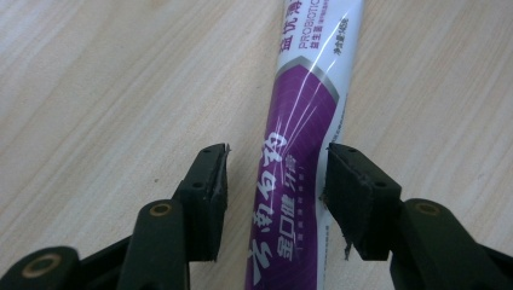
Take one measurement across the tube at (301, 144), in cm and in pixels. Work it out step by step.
Actual span ≈ 2.7 cm
Edge pixels: (263, 139), (327, 148)
Apparent span = √((327 - 263)² + (148 - 139)²) = 65 px
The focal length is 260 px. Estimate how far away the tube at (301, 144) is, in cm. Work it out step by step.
Distance from the camera = focal length · actual span / apparent span = 260 · 2.7 / 65 = 10.8 cm
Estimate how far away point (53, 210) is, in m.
0.117
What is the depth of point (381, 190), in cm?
6.7
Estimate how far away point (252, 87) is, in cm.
13.0
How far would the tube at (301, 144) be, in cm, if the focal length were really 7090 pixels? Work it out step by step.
Distance from the camera = focal length · actual span / apparent span = 7090 · 2.7 / 65 = 294.5 cm
